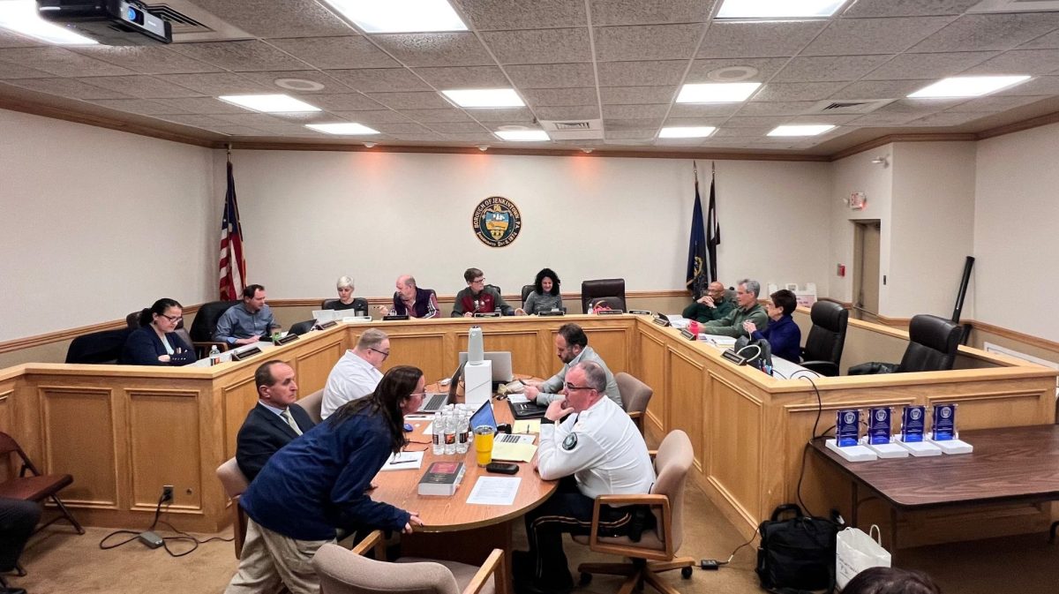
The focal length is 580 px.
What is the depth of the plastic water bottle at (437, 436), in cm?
294.5
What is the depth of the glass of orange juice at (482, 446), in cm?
277.1
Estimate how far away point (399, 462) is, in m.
2.826
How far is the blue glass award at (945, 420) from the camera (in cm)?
303.5
